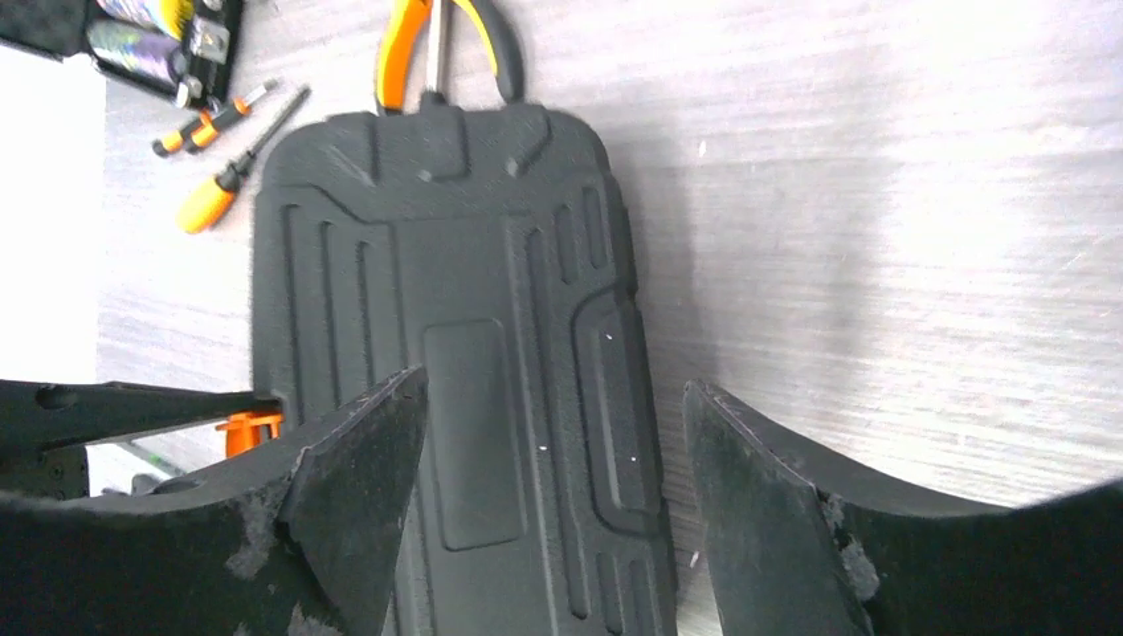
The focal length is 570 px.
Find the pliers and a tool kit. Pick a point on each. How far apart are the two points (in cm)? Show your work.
Pliers: pixel (505, 58), depth ≈ 31.8 cm
Tool kit: pixel (442, 237), depth ≈ 21.1 cm
Difference across the image ≈ 11.6 cm
Depth difference = 31.8 - 21.1 = 10.7 cm
Total distance = √(difference across the image² + depth difference²) = √(11.6² + 10.7²) = 15.8 cm
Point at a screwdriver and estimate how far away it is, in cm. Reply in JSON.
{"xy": [208, 204], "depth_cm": 48.7}
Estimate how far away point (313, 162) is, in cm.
20.8
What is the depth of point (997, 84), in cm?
20.7
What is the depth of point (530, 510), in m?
0.205
